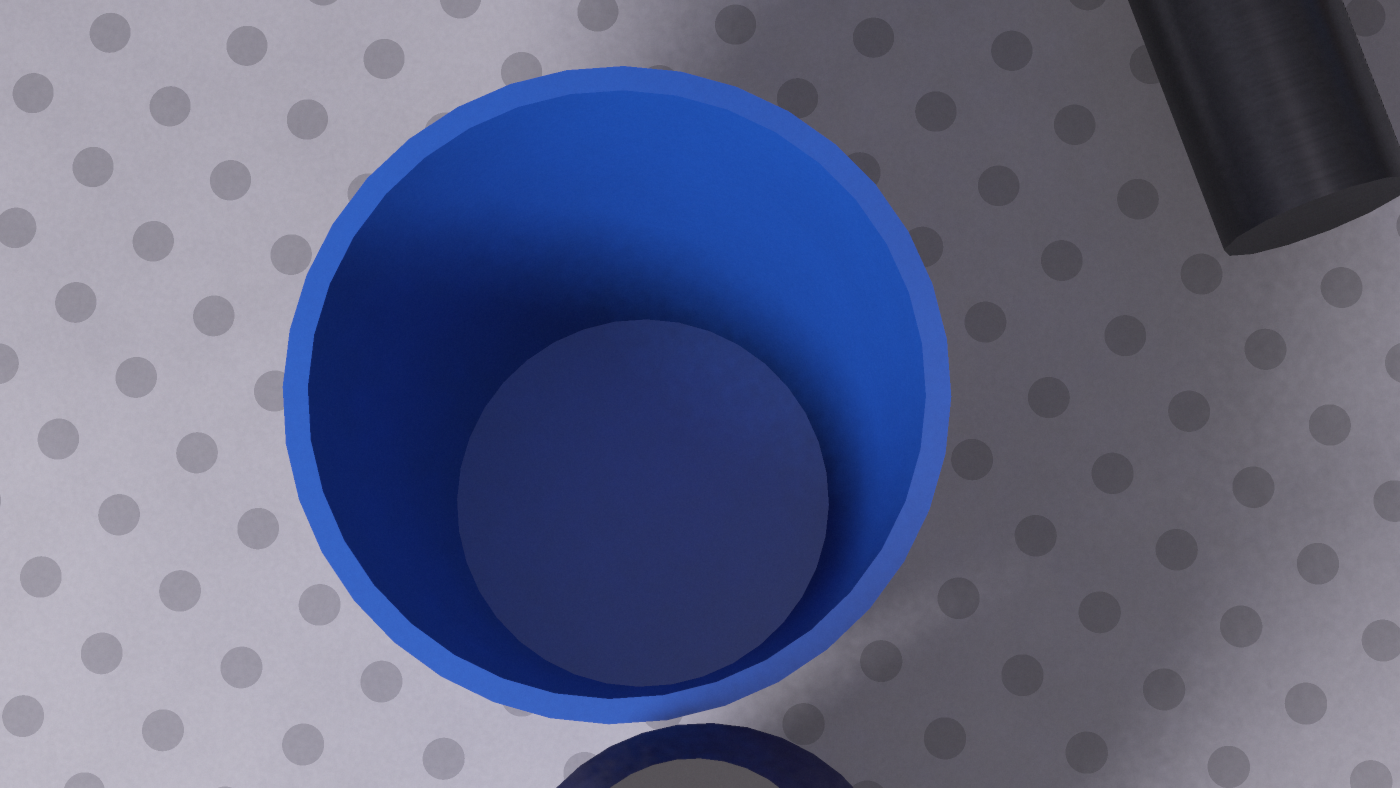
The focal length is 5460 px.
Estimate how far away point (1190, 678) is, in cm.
72.7
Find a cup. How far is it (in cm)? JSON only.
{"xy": [616, 395], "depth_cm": 73.2}
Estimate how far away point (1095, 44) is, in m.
0.743
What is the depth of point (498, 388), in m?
0.733
